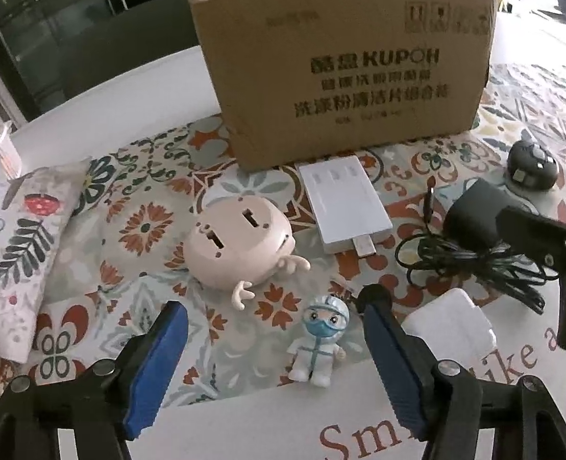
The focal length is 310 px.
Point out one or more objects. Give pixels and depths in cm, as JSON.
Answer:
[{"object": "small figurine", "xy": [319, 346], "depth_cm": 15.7}]

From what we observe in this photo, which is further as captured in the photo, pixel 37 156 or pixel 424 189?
pixel 37 156

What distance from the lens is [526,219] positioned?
4.09 inches

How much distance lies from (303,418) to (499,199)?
193 mm

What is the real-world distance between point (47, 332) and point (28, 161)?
350 mm

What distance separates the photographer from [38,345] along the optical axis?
0.194 meters

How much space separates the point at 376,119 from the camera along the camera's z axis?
24.0 centimetres

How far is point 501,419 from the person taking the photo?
0.055 m

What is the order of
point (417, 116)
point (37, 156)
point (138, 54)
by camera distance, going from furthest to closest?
point (138, 54) → point (37, 156) → point (417, 116)

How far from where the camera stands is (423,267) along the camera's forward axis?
0.615ft

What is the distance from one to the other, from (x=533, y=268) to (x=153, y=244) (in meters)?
0.296

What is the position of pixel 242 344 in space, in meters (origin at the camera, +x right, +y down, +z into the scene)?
(-0.024, 0.071, 0.183)

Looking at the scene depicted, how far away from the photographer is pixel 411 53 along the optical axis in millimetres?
192

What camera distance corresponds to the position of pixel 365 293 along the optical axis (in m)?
0.184

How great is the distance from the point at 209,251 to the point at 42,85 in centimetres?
173.4

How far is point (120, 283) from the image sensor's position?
0.220 meters

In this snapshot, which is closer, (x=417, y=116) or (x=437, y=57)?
(x=437, y=57)

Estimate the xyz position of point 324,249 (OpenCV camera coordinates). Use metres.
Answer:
(0.027, 0.013, 0.204)
